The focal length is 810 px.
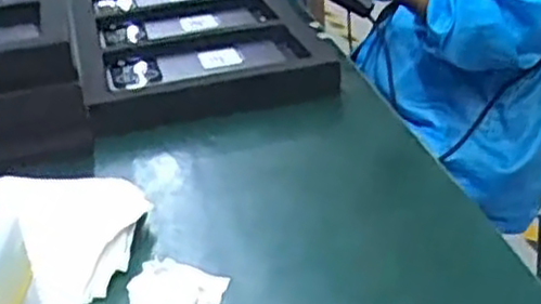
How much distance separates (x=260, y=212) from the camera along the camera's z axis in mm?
544

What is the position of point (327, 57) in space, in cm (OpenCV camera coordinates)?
(4.8, -7.9, 68.2)

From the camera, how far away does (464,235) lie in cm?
50.5

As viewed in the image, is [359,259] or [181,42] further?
[181,42]

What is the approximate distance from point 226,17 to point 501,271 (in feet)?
1.540

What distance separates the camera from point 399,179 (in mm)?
556

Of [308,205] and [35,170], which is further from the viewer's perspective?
[35,170]

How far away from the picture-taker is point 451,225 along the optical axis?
515 mm

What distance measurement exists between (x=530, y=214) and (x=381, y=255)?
22.36 inches

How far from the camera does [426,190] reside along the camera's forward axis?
54.5 centimetres

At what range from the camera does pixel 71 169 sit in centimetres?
62.5

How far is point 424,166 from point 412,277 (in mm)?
118

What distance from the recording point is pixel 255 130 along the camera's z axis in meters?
0.643

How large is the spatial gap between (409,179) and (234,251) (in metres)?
0.133

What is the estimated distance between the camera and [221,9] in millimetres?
875

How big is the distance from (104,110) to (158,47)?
0.146m

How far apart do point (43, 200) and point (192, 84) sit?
18.8 cm

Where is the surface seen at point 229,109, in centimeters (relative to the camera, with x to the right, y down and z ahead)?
(-3.4, -3.5, 67.2)

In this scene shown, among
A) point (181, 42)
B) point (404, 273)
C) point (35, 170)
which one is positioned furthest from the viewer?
point (181, 42)

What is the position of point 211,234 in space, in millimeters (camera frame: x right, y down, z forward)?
(-38, 53, 526)

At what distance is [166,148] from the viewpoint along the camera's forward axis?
64.5cm

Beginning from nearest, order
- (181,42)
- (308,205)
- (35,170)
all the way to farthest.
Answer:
(308,205), (35,170), (181,42)

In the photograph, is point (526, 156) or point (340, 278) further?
point (526, 156)
